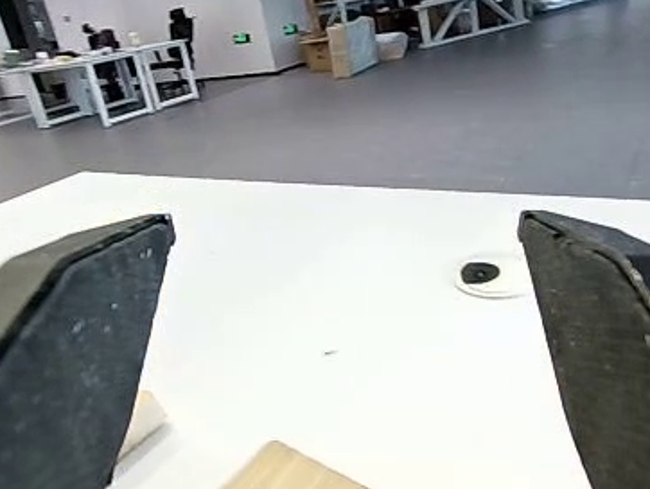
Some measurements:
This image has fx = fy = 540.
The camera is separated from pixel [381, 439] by 26.0 centimeters.
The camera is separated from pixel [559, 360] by 8.9 centimeters.
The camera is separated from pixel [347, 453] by 25.6 centimeters.
